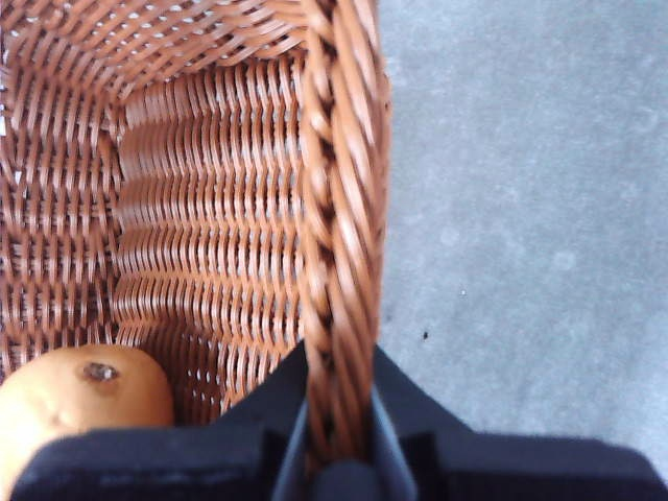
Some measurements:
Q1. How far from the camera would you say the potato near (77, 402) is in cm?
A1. 15.8 centimeters

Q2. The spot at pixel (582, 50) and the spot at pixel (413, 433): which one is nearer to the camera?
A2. the spot at pixel (413, 433)

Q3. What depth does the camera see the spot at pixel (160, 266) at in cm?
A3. 21.6 centimeters

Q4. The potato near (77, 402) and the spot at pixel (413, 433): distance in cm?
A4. 13.2 centimeters

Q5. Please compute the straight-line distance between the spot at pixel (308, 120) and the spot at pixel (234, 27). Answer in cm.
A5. 10.8 centimeters

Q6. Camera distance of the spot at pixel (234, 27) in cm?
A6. 18.1 centimeters

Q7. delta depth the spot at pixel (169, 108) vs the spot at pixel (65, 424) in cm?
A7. 6.7 centimeters

